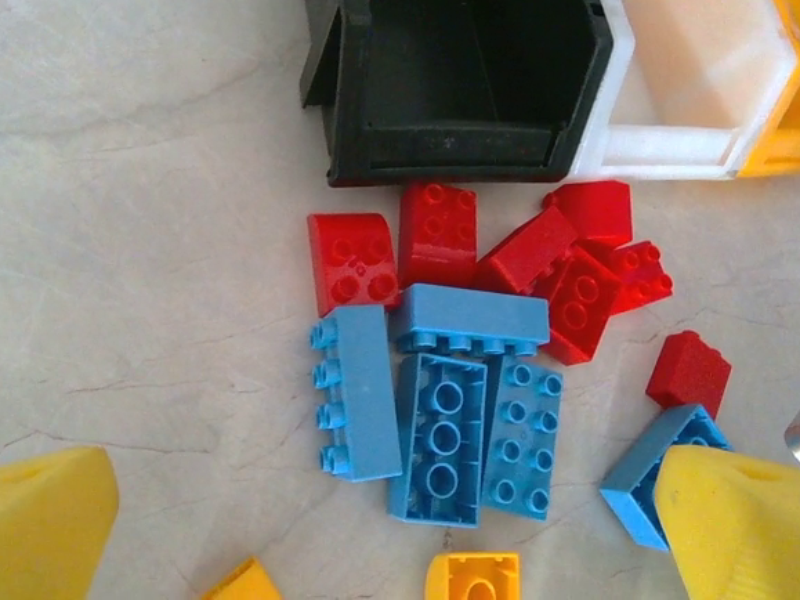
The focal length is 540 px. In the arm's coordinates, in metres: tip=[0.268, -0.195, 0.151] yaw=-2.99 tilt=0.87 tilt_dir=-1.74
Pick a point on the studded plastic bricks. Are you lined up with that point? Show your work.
Studded plastic bricks: pixel (467, 318)
Spot straight below the gripper: (262, 472)
Offset right in the picture ≈ 0.074 m
Offset up in the picture ≈ 0.060 m
Picture right, in the arm's axes = (cos(yaw), sin(yaw)) = (cos(-2.99), sin(-2.99)) = (-0.989, -0.151)
Picture up, in the arm's axes = (-sin(yaw), cos(yaw)) = (0.151, -0.989)
Move = offset right × picture right + offset up × picture up = 0.074 × (-0.989, -0.151) + 0.060 × (0.151, -0.989) = (-0.064, -0.071) m
Target = tip + move = (0.268, -0.195) + (-0.064, -0.071) = (0.204, -0.266) m
Distance to move = √((-0.064)² + (-0.071)²) = 0.096 m
Lined up (within 0.02 m)? 0.096 ≥ 0.02, so no
